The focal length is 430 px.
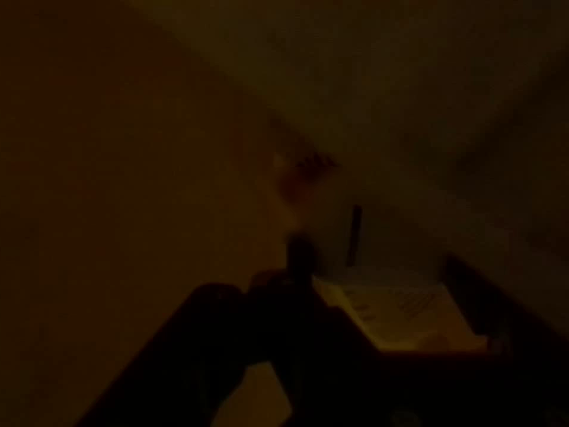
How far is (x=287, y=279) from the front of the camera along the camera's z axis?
0.124m

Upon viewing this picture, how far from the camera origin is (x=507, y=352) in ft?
0.300

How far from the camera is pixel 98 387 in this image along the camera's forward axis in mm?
234

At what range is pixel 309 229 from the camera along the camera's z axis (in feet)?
0.489
